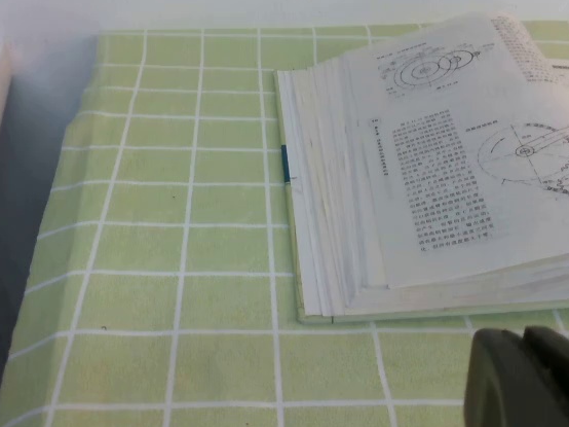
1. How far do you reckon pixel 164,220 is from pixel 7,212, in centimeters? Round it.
40 centimeters
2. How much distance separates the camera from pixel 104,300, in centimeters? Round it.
33 centimeters
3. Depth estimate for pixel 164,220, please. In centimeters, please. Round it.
38 centimeters
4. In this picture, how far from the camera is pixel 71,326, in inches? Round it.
12 inches
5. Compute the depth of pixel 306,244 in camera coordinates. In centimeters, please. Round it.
37 centimeters
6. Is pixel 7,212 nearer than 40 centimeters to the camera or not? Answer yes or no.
no
